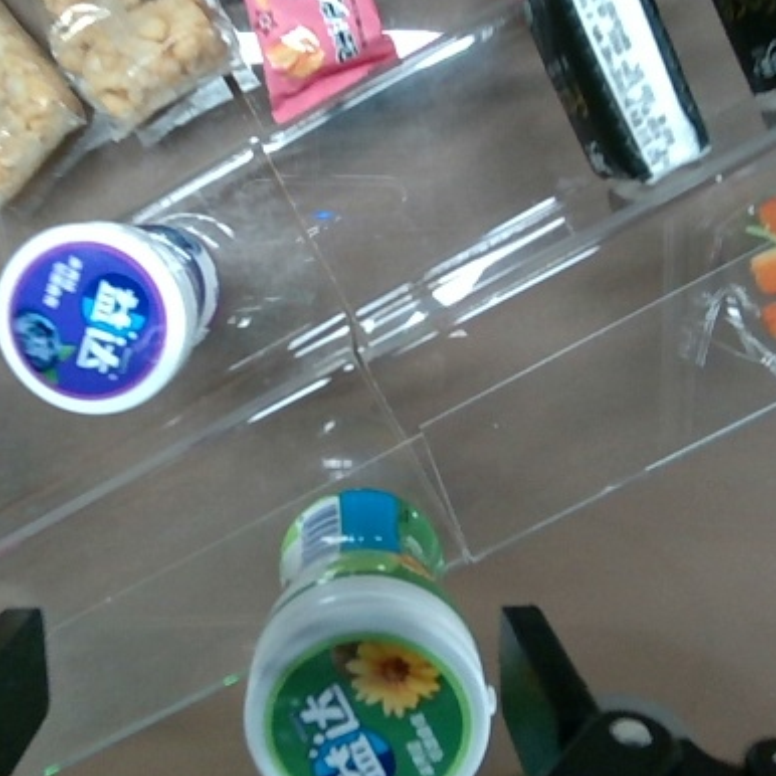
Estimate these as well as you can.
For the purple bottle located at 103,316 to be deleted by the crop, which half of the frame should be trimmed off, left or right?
left
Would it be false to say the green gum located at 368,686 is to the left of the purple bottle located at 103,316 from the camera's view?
yes
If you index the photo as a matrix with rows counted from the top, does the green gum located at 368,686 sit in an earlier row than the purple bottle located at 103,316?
no
